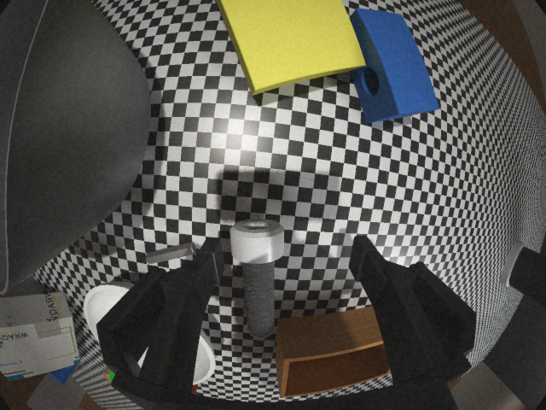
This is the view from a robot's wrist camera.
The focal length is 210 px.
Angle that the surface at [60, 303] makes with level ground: 90 deg
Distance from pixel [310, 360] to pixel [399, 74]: 24.0 cm
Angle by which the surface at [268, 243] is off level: 21 deg
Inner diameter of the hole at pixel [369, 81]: 1.9 cm
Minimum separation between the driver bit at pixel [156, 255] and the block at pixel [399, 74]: 14.3 cm
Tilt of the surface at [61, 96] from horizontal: 88 deg
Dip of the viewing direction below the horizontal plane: 77 deg
